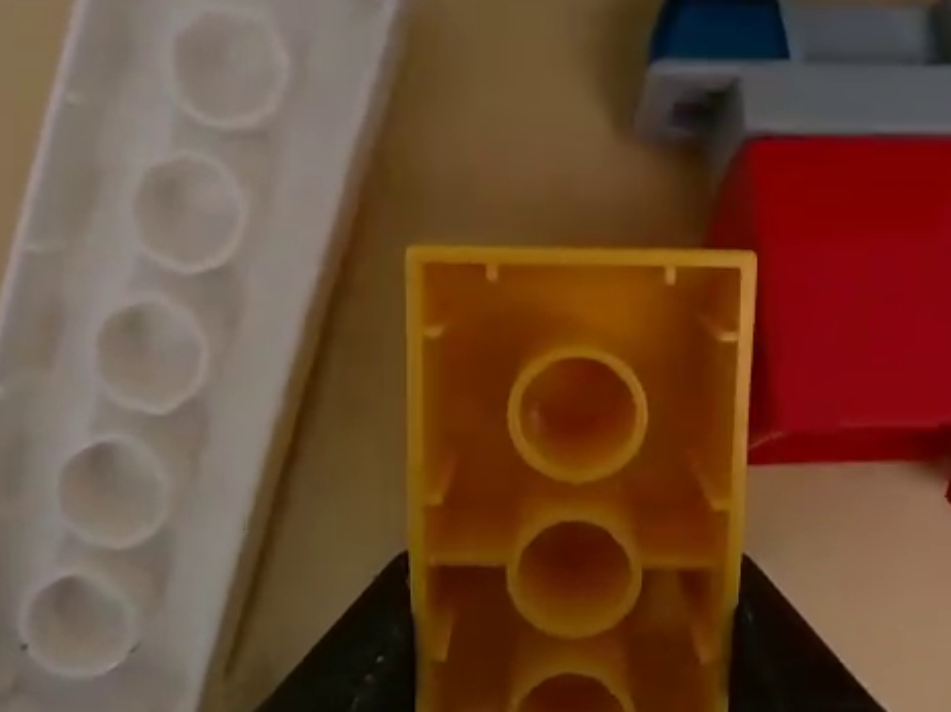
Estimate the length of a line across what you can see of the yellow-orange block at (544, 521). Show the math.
Actual size ≈ 3.2 cm
Opposite edges: (411, 521), (741, 521)
Size in pixels = 741 − 411 = 330 px
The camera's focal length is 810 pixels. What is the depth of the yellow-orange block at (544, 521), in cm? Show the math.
Depth = focal length × actual size ÷ size in pixels = 810 × 3.2 ÷ 330 = 7.9 cm
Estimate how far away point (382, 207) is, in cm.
10.1
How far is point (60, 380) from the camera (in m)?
0.092
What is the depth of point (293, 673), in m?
0.065
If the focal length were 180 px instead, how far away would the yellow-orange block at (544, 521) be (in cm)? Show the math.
Depth = focal length × actual size ÷ size in pixels = 180 × 3.2 ÷ 330 = 1.7 cm
